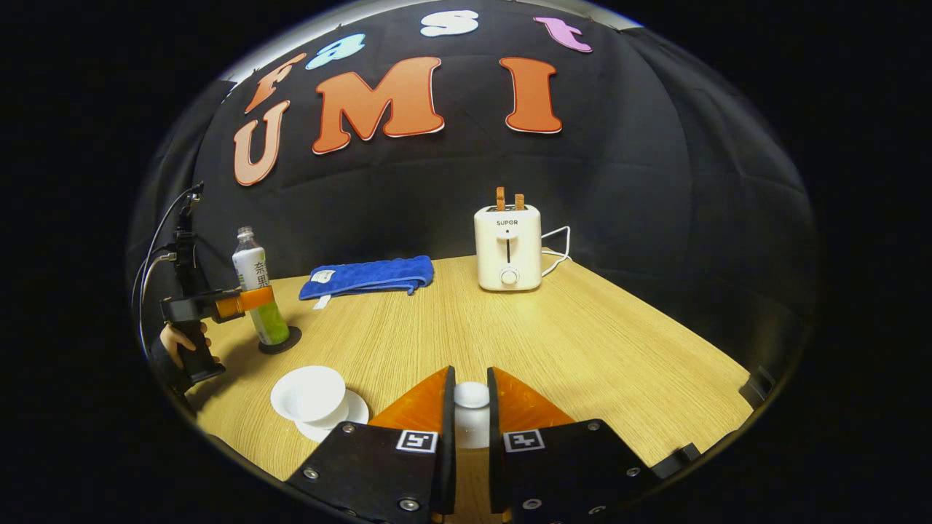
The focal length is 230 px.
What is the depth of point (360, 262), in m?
0.655
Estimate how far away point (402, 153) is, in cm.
53.4
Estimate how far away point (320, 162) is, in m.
0.509
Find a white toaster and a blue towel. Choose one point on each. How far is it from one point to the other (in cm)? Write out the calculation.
White toaster: pixel (506, 228), depth ≈ 39.5 cm
Blue towel: pixel (403, 274), depth ≈ 52.0 cm
Difference across the image ≈ 23.5 cm
Depth difference = 52.0 - 39.5 = 12.5 cm
Distance = sqrt(difference across the image^2 + depth difference^2) = sqrt(23.5^2 + 12.5^2) = 26.6 cm
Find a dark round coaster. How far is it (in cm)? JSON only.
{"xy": [277, 348], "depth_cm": 26.0}
